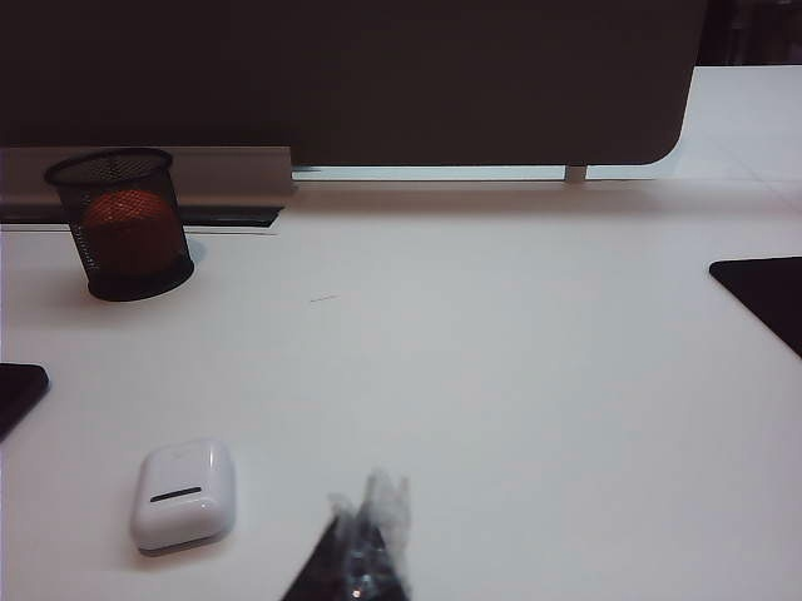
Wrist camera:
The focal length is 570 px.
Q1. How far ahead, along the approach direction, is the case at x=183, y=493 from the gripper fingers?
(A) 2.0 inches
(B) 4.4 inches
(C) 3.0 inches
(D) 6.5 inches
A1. (B) 4.4 inches

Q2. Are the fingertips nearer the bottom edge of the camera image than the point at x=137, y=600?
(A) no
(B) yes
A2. (A) no

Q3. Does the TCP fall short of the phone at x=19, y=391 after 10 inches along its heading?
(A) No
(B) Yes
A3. (A) No

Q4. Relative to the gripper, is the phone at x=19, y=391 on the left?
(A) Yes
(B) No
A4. (A) Yes

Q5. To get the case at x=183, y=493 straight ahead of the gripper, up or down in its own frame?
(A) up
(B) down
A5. (B) down

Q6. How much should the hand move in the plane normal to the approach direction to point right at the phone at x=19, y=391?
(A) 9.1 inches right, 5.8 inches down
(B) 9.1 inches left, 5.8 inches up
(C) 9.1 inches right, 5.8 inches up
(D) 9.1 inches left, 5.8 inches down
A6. (D) 9.1 inches left, 5.8 inches down

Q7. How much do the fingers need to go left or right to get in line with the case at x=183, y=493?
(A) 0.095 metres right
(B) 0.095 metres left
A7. (B) 0.095 metres left

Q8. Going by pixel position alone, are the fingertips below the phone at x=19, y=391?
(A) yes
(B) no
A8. (A) yes

